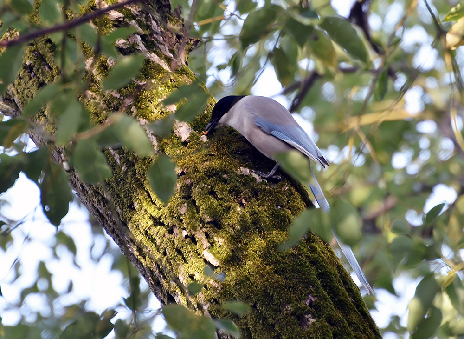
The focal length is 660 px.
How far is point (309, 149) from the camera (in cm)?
94.0
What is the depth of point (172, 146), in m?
0.74
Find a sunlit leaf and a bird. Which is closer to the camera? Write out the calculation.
Sunlit leaf: at (422, 301), depth: about 66.9 cm
Bird: at (275, 141), depth: about 90.1 cm
Compare the depths: 66.9 < 90.1
Closer to the camera: sunlit leaf
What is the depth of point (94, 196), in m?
0.75
